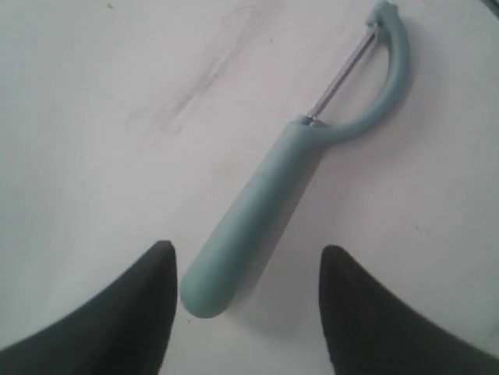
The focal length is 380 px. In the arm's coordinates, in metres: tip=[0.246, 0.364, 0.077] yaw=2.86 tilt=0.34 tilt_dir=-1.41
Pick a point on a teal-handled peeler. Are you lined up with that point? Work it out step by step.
Teal-handled peeler: pixel (264, 211)
Where the gripper would land: (267, 241)
Gap right in the image ~ 0.000 m
Gap up in the image ~ 0.015 m
Image right, in the arm's axes = (cos(yaw), sin(yaw)) = (cos(2.86), sin(2.86)) = (-0.961, 0.278)
Image up, in the arm's axes = (-sin(yaw), cos(yaw)) = (-0.278, -0.961)
Move = gap right * image right + gap up * image up = 0.000 * (-0.961, 0.278) + 0.015 * (-0.278, -0.961) = (-0.004, -0.014) m
Goal = tip + move = (0.246, 0.364) + (-0.004, -0.014) = (0.242, 0.350) m
Length of the move = sqrt((-0.004)**2 + (-0.014)**2) = 0.015 m
Lined up (within 0.02 m)? 0.015 < 0.02, so yes
